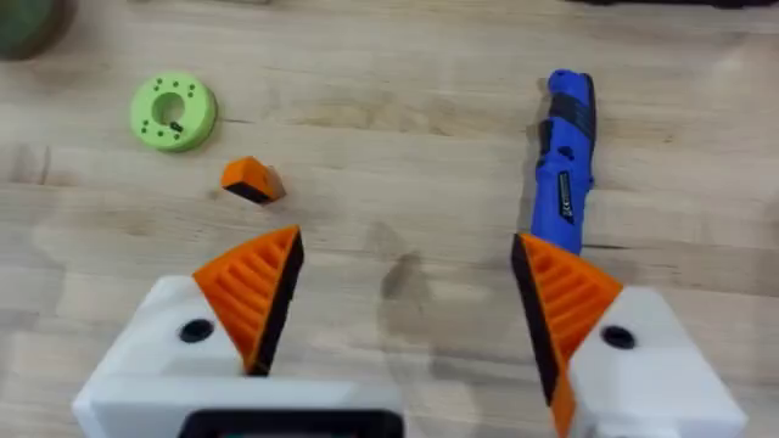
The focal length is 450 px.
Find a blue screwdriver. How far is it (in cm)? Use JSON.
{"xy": [562, 158], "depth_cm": 42.2}
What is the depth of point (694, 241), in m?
0.44
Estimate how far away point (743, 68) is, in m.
0.46
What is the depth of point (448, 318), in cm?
44.4
